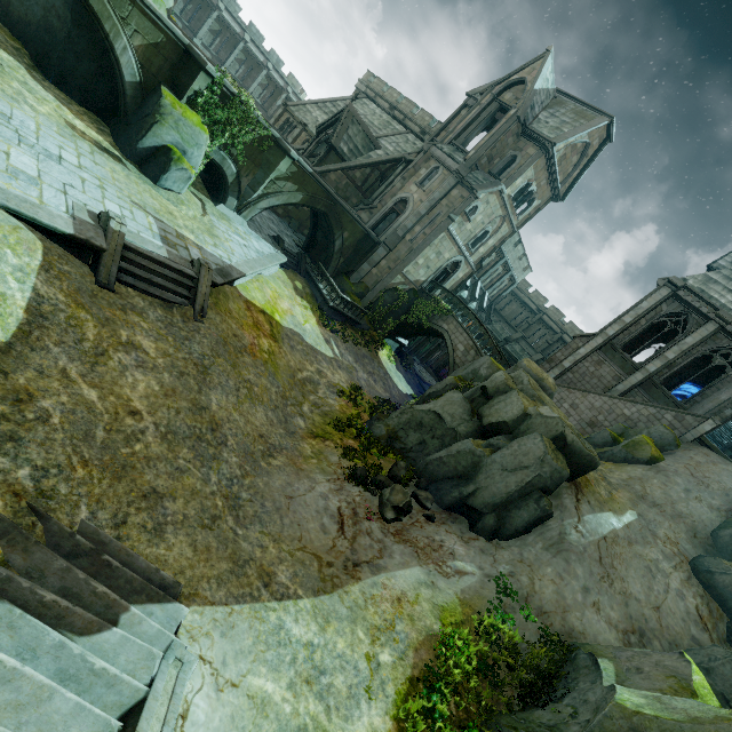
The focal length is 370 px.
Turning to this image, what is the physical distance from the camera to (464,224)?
2795 cm

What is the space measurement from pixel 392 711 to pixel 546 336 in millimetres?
44940

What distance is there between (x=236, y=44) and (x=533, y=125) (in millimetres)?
39143

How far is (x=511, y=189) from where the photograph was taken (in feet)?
90.1

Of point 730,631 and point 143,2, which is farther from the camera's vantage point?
point 143,2

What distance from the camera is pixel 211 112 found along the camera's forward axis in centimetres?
1678

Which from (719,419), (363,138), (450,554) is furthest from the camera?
(363,138)

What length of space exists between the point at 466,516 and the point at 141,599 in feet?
32.5

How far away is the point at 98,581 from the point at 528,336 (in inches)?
1894

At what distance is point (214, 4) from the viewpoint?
133ft

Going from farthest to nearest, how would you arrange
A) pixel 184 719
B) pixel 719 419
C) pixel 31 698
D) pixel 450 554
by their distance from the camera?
pixel 719 419 → pixel 450 554 → pixel 184 719 → pixel 31 698

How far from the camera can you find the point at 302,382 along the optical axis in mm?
17188

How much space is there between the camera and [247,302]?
16.9 metres

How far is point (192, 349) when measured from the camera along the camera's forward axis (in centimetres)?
1152

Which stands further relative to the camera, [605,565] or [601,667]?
[605,565]

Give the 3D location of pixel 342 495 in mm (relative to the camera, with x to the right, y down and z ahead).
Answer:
(-756, 4187, 11805)

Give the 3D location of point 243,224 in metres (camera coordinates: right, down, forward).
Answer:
(-7.23, -8.31, 21.53)

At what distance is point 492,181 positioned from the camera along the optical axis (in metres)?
26.5

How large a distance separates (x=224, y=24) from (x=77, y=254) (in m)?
49.4

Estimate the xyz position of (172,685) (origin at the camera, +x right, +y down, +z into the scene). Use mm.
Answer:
(-2739, 4517, 5172)

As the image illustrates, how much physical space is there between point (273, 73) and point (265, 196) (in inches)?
1556

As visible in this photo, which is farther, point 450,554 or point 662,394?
point 662,394

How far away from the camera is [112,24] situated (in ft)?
44.7
